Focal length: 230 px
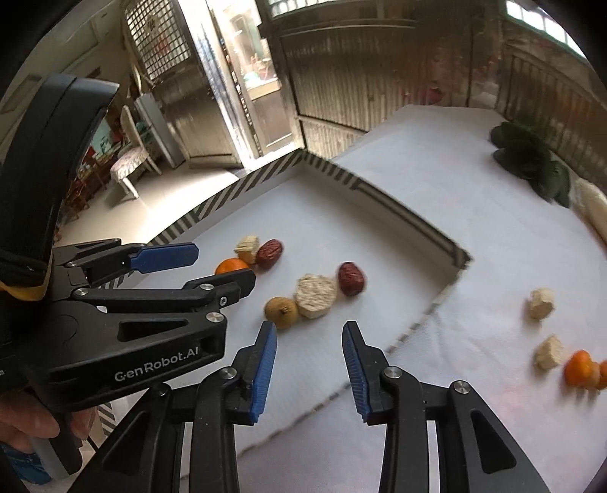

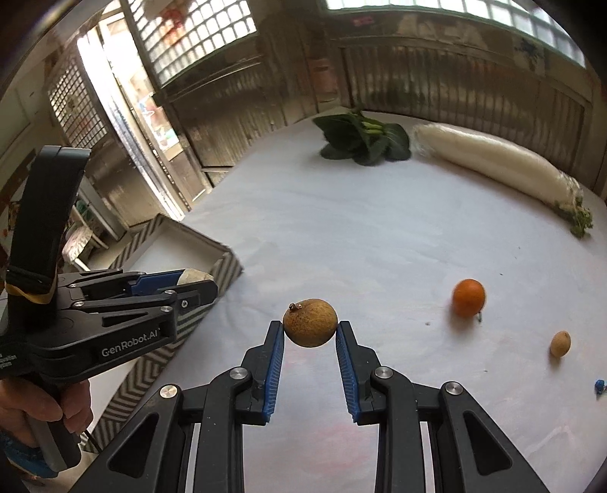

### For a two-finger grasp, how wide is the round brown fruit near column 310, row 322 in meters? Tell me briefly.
Somewhere near 0.027 m.

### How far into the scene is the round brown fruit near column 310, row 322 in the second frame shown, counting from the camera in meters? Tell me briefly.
About 0.111 m from the camera.

